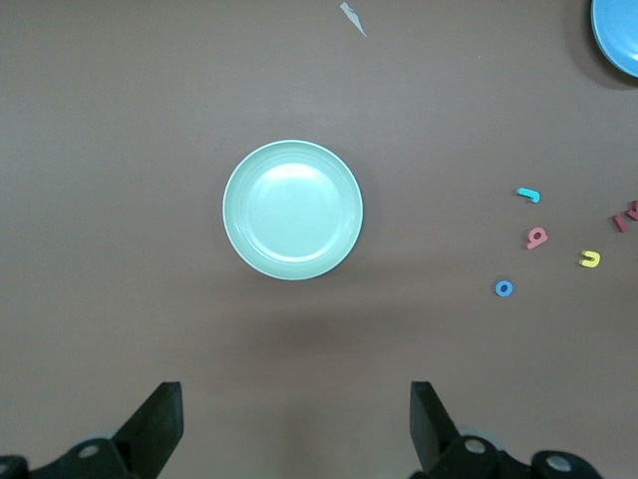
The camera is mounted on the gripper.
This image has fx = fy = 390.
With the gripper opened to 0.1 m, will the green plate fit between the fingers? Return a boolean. false
